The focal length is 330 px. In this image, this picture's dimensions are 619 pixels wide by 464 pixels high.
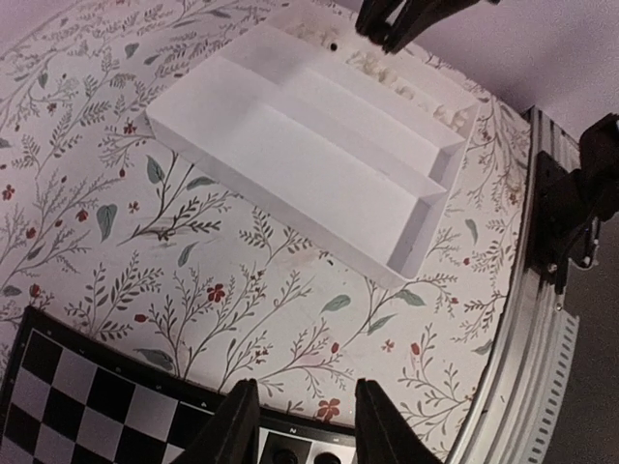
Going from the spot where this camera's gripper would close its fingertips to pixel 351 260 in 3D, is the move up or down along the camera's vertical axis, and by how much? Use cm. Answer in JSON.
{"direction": "up", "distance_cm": 2.6}

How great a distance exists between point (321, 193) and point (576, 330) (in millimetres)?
348

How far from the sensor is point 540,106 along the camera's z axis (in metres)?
0.442

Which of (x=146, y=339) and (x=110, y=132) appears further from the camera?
(x=110, y=132)

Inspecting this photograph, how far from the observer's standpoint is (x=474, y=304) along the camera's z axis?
0.915 feet

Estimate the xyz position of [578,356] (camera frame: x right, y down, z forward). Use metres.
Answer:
(0.323, 0.153, 0.279)

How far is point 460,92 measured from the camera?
344 mm

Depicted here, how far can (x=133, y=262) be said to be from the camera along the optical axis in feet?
0.769

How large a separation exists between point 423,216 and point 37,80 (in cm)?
46.9

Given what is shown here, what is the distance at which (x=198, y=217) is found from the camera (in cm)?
26.0

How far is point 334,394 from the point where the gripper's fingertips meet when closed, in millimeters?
154

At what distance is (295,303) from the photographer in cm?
24.9

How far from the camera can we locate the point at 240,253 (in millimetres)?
255

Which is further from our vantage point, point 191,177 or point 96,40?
point 96,40

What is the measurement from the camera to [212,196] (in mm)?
269

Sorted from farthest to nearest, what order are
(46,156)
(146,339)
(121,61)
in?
(121,61)
(46,156)
(146,339)

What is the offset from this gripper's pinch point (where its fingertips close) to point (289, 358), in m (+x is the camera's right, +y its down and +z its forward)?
(-0.013, 0.045, 0.138)

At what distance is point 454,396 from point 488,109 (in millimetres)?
378

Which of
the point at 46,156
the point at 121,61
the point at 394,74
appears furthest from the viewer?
the point at 394,74

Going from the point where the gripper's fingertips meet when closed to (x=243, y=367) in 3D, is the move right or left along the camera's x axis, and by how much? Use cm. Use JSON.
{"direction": "left", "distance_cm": 4.7}

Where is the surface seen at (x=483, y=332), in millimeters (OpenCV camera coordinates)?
(166, 98, 270)

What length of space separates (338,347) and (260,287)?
0.250 feet

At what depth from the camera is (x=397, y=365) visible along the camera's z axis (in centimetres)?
24.4

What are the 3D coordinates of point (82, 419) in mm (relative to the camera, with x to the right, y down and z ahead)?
(-157, 134, 167)

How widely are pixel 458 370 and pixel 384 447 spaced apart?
0.233 metres

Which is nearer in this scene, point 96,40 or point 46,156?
point 46,156

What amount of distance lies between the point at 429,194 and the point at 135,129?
0.288 metres
